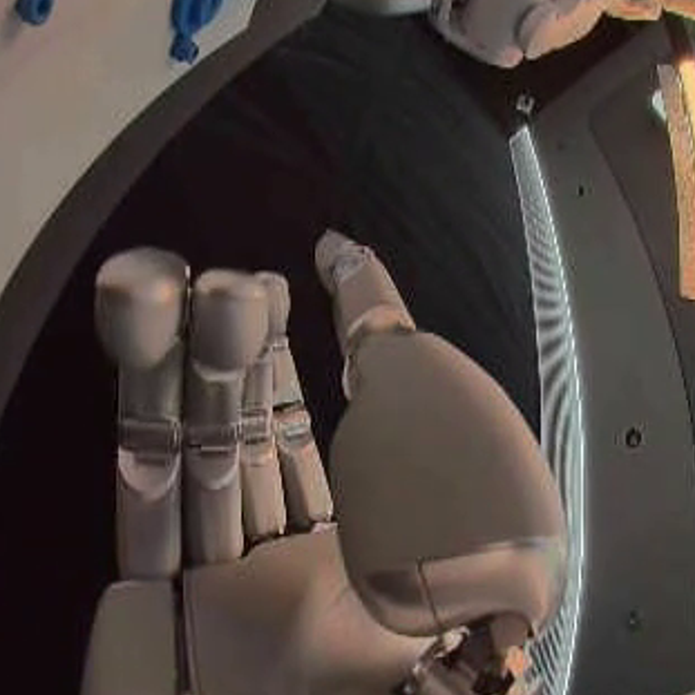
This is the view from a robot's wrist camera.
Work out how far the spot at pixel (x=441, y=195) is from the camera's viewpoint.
Approximately 1230 mm
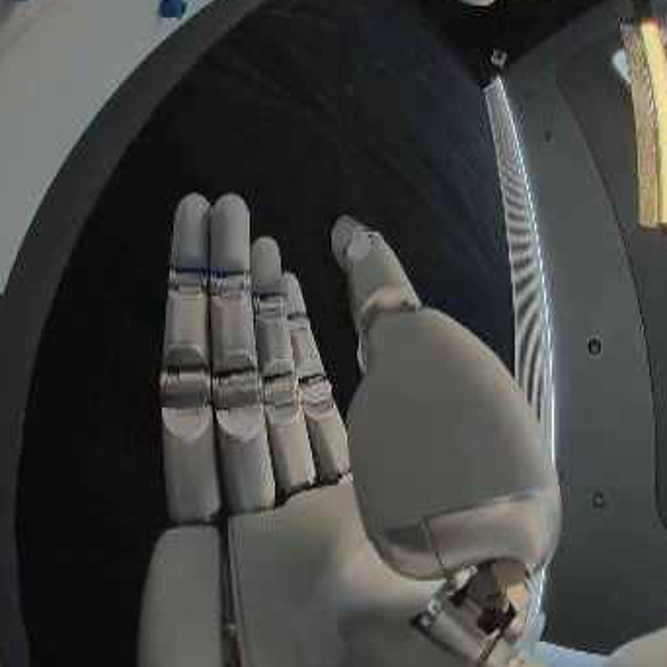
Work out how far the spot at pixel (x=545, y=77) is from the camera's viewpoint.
Approximately 1349 mm
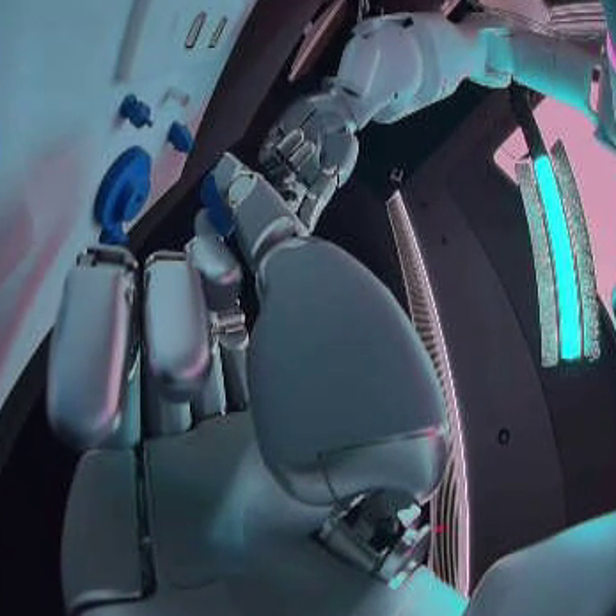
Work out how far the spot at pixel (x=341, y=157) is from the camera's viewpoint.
Approximately 240 mm
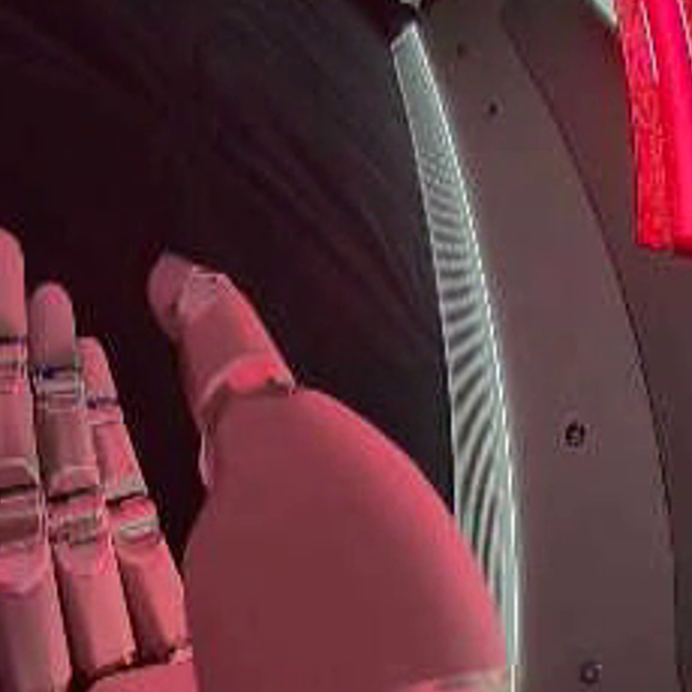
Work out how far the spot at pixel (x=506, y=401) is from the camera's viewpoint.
Approximately 1540 mm
